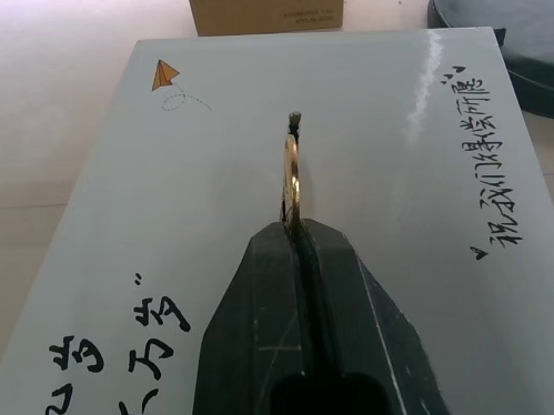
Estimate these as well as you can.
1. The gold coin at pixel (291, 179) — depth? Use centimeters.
Roughly 9.2 centimeters from the viewpoint.
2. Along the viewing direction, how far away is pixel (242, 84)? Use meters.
The depth is 0.149 meters.
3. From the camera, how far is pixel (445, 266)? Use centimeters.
10.4 centimeters from the camera.
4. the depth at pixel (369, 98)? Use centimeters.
That's 13.9 centimeters.
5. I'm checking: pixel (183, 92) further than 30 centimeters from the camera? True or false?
false
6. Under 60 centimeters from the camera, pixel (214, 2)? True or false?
true
